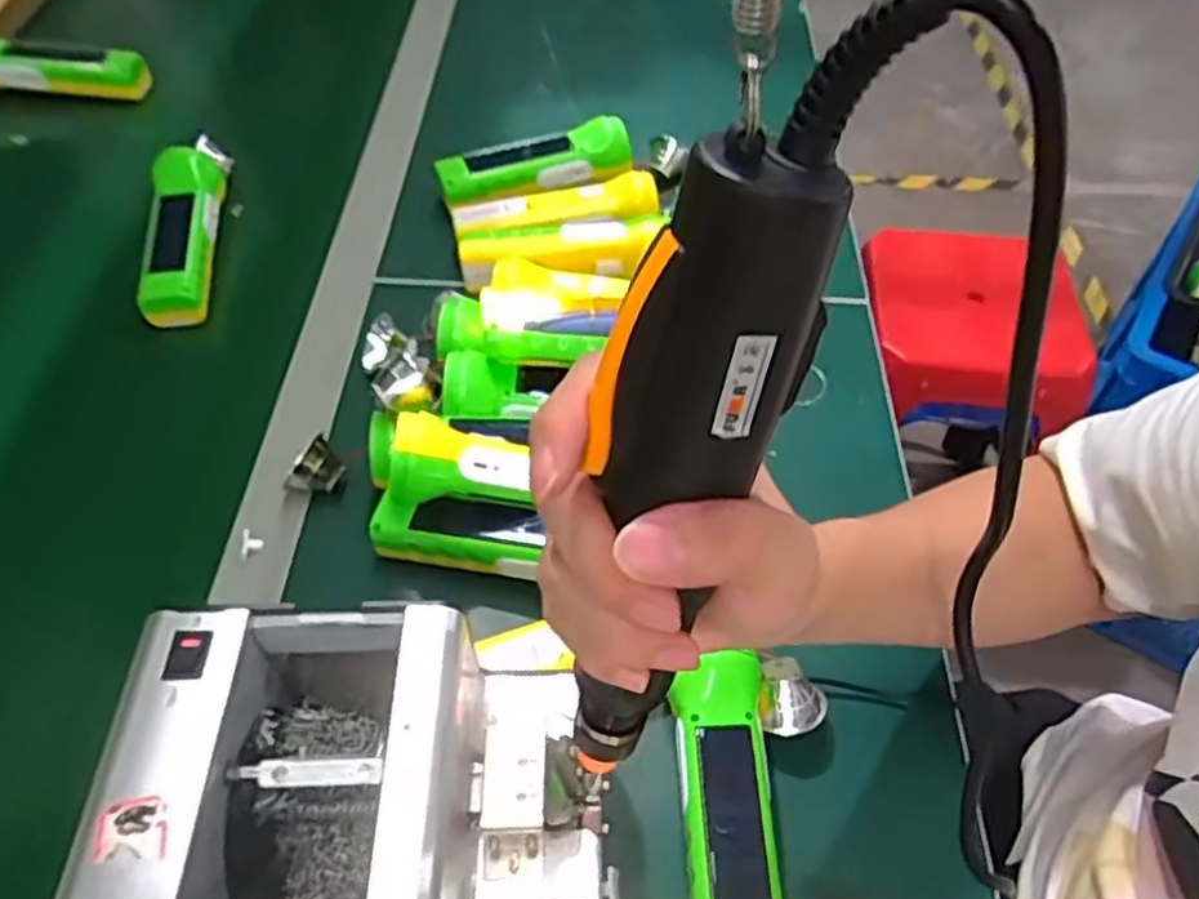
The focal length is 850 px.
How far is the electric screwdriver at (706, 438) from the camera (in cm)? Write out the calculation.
Edge pixels: (824, 166), (581, 751)
Real size parallel to the image plane ≈ 18.8 cm
Size in pixels = sqrt((824 - 581)^2 + (751 - 166)^2) = 633 px
Depth = focal length * real size / size in pixels = 850 * 18.8 / 633 = 25.2 cm
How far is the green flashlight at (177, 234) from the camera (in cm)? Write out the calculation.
Edge pixels: (198, 138), (173, 329)
Real size parallel to the image plane ≈ 15.0 cm
Size in pixels = sqrt((198 - 173)^2 + (329 - 138)^2) = 193 px
Depth = focal length * real size / size in pixels = 850 * 15.0 / 193 = 66.1 cm
